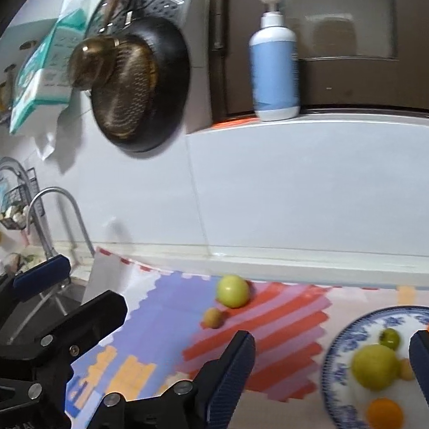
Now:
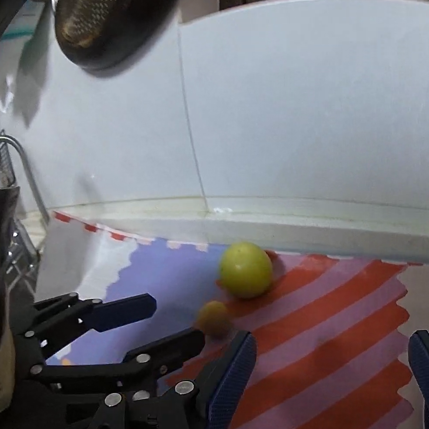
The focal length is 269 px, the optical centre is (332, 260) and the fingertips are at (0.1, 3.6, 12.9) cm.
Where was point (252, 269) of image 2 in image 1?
[236, 291]
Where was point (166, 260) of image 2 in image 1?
[181, 286]
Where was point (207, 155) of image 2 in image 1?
[209, 220]
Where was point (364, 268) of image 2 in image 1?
[304, 290]
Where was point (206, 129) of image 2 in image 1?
[207, 204]
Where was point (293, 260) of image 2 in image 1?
[262, 286]
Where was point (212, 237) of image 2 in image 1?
[212, 271]
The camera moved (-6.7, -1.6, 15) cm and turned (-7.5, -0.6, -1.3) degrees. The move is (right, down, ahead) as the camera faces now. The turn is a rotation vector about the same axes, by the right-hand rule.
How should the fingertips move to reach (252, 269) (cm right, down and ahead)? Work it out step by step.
In image 1: (236, 291)
Lens distortion: too large to triangulate
Estimated depth ≈ 21.2 cm
Right of the camera ≈ -6.6 cm
Down from the camera ≈ 0.7 cm
Offset = (right, down, depth) - fingertips = (-6.6, 0.7, 21.2) - (0.1, 3.6, 12.9) = (-6.7, -2.9, 8.3) cm
Would closing now pinch that exact spot? no
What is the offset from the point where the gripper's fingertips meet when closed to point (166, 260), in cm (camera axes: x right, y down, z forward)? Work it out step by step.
In image 1: (181, 286)
Lens distortion: too large to triangulate
Estimated depth ≈ 26.0 cm
Right of the camera ≈ -18.6 cm
Down from the camera ≈ 0.0 cm
Offset = (right, down, depth) - fingertips = (-18.6, 0.0, 26.0) - (0.1, 3.6, 12.9) = (-18.7, -3.6, 13.1) cm
Would closing now pinch that exact spot? no
